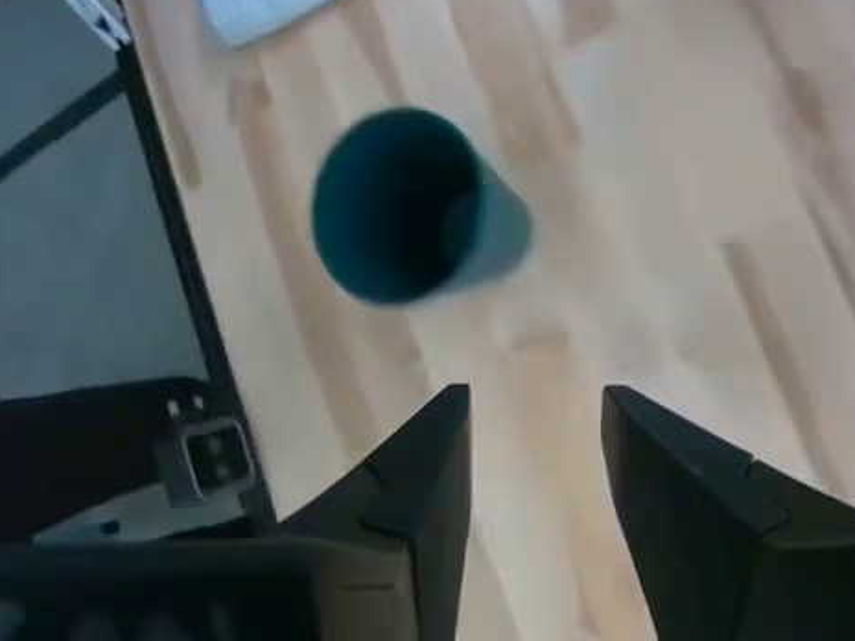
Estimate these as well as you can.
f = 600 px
The along-axis distance from the fingertips to the cup at pixel (408,205) works out to 215 mm.
From the hand's current position, the cup at pixel (408,205) is to the left.
